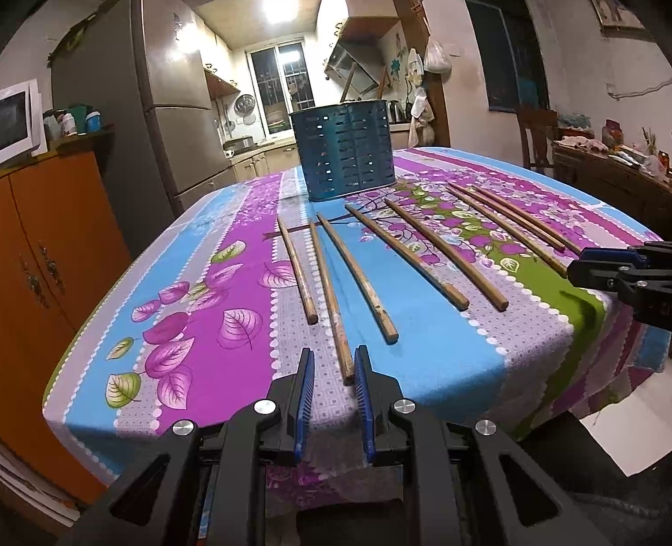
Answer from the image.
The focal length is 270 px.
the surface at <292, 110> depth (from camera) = 323.5 centimeters
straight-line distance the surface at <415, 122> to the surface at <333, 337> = 175.0 centimeters
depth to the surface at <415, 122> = 149.4 centimeters
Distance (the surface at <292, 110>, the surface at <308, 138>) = 358.5 centimeters
